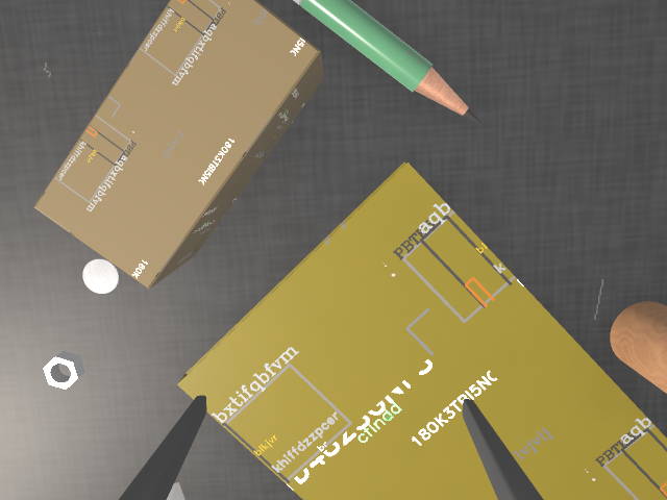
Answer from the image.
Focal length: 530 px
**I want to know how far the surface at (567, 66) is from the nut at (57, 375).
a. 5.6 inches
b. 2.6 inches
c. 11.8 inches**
c

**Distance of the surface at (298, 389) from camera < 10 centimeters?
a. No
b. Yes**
a

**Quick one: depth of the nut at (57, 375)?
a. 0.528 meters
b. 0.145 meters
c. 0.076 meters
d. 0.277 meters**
d

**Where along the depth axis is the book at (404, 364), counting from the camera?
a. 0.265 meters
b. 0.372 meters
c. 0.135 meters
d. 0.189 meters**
a

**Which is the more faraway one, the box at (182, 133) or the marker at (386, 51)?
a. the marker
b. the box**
a

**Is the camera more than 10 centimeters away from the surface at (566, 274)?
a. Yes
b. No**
a

